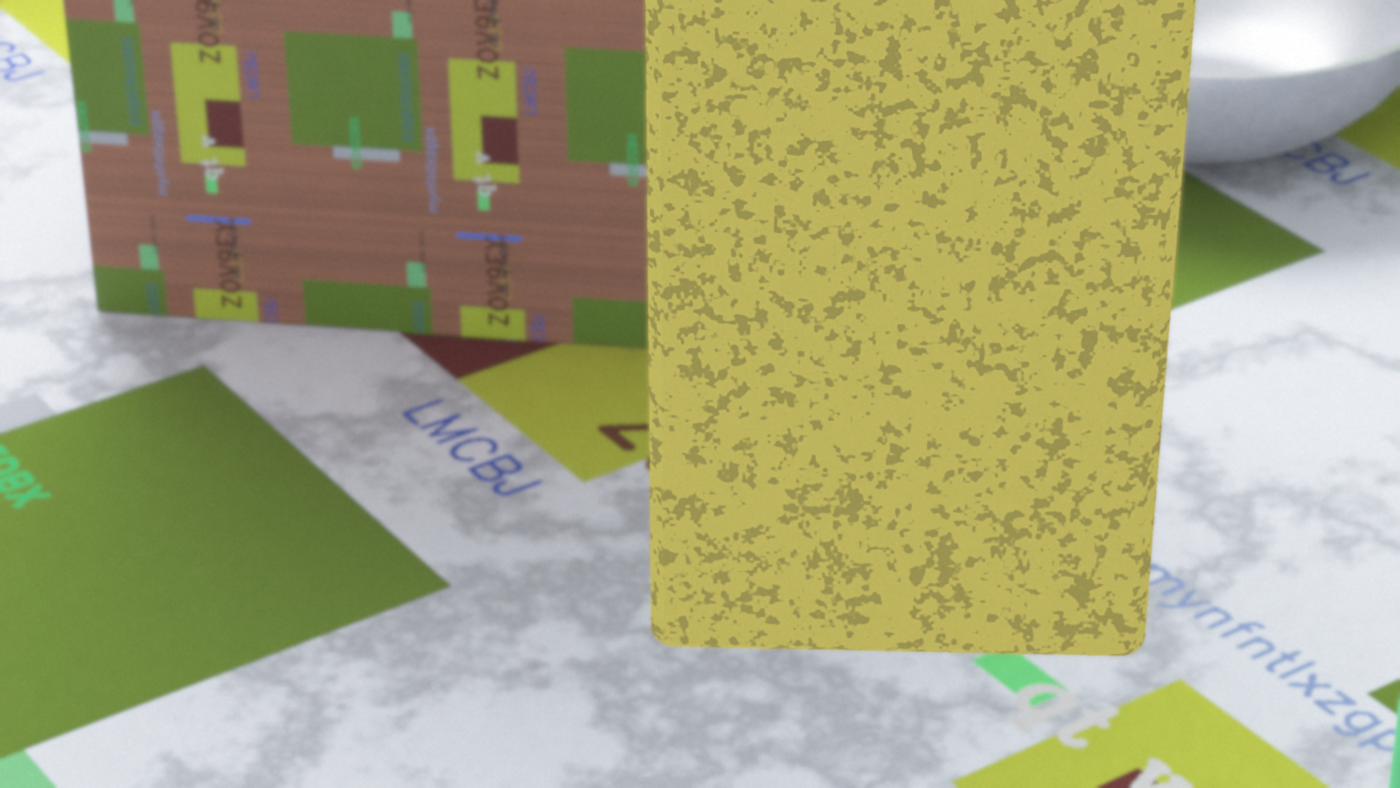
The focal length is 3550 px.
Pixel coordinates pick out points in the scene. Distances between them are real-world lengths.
- direct distance point 707,652–point 495,319: 16.1 centimeters
- distance from camera to point 867,443: 48.5 centimeters
- distance between point 280,478 and point 352,165: 9.4 centimeters
- depth to point 707,652: 86.4 centimeters
- point 1315,102 depth value: 103.2 centimeters
- point 1315,102 distance from point 378,28: 27.9 centimeters
- point 352,165 depth: 97.0 centimeters
